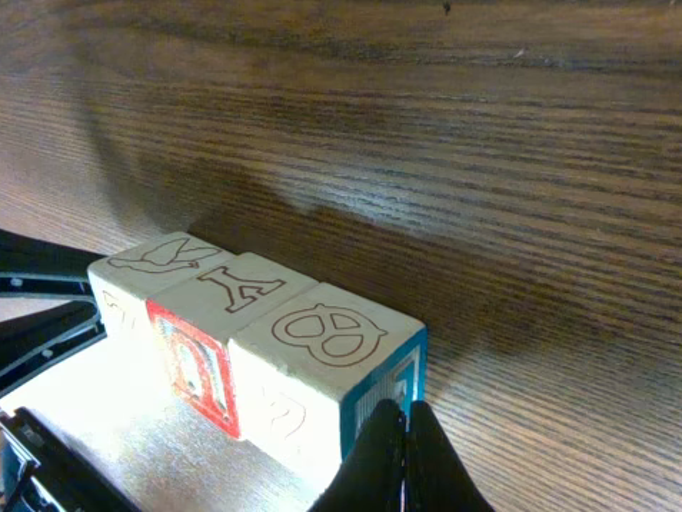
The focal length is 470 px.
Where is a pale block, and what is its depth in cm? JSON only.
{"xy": [206, 306], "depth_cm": 10.8}
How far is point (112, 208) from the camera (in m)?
0.172
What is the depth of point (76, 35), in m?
0.143
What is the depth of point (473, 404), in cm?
10.4
